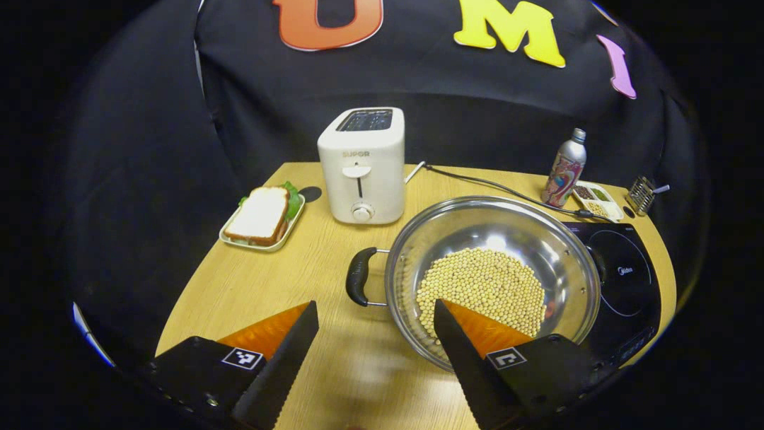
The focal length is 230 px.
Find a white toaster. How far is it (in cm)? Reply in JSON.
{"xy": [362, 141], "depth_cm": 27.3}
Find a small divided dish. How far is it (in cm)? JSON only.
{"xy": [223, 237], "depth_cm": 31.3}
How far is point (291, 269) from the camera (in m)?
0.291
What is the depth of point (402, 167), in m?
0.307
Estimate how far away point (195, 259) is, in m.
0.509
